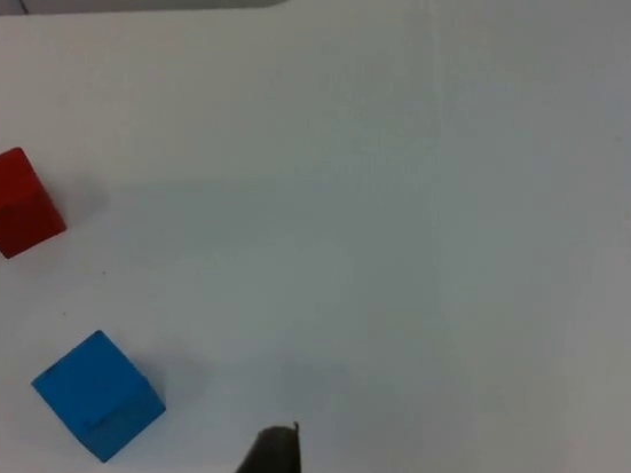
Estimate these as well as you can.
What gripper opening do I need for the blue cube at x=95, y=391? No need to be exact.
7 centimetres
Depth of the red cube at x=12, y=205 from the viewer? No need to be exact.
48 centimetres
